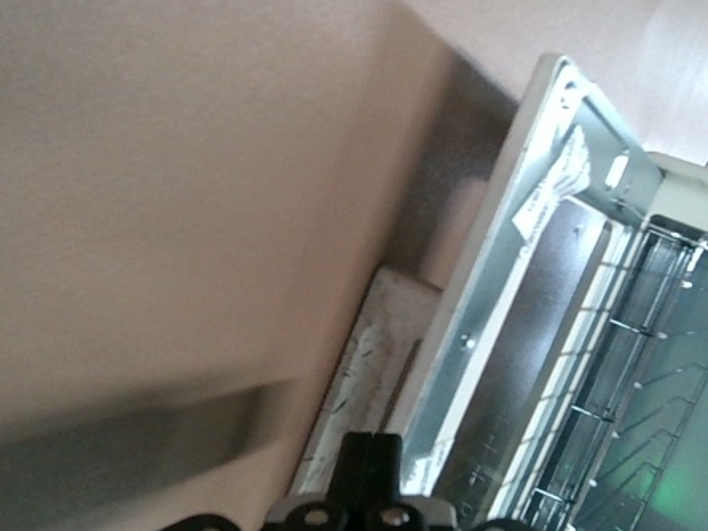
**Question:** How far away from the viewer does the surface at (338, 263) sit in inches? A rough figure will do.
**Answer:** 7

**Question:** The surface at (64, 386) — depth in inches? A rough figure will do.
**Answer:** 5

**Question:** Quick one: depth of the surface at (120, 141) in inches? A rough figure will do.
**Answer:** 4

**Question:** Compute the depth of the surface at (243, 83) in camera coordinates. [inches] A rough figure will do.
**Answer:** 5

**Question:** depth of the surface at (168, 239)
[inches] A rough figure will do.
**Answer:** 5

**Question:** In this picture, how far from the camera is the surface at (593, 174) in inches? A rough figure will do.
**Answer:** 8

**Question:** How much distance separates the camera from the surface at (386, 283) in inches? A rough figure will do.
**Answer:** 8

